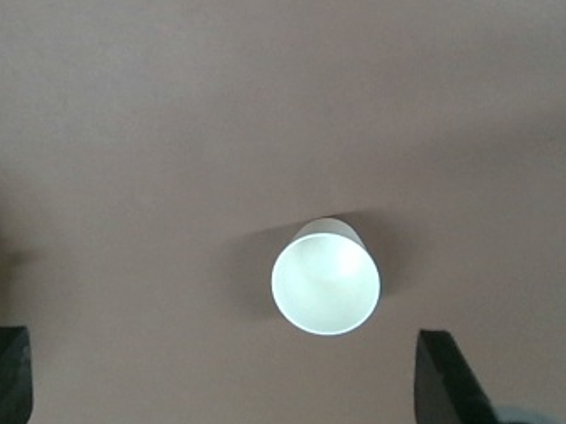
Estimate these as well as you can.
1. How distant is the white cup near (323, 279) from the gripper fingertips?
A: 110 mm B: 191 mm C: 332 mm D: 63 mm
C: 332 mm
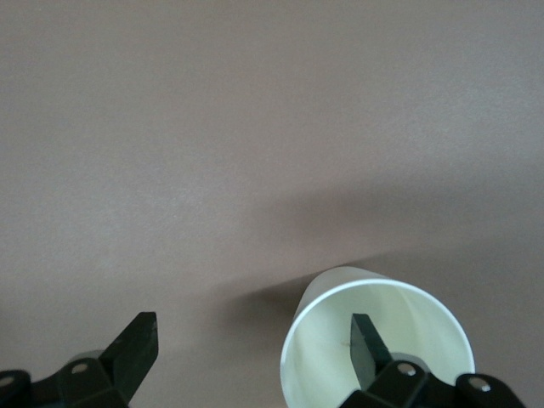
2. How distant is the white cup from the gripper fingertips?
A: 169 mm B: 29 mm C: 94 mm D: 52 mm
C: 94 mm
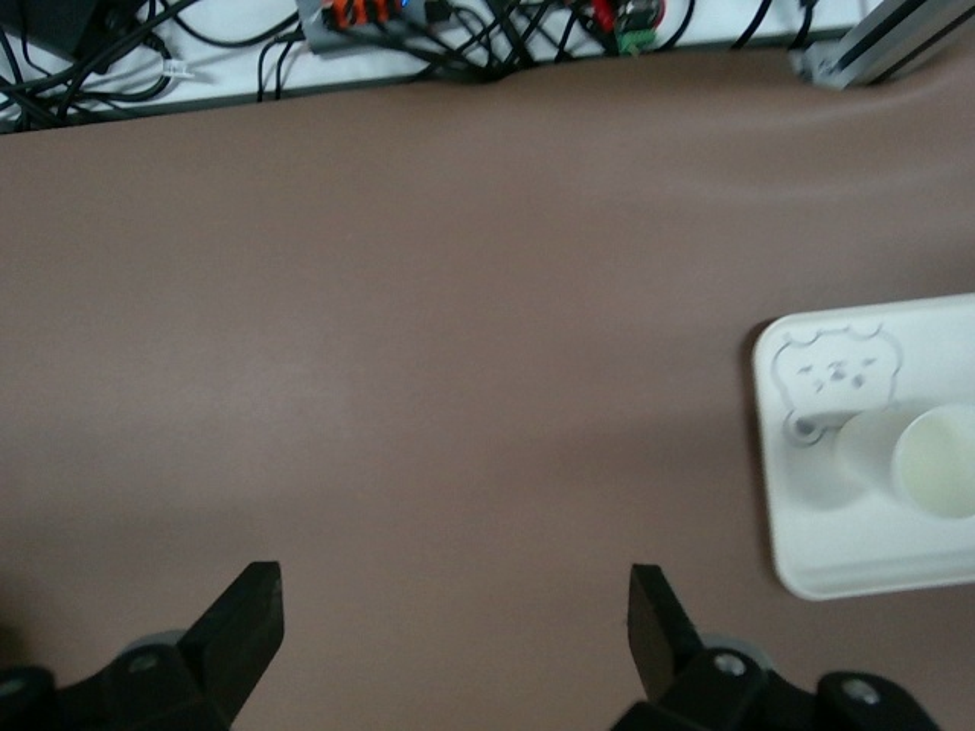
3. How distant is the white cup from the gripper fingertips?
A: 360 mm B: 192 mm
A: 360 mm
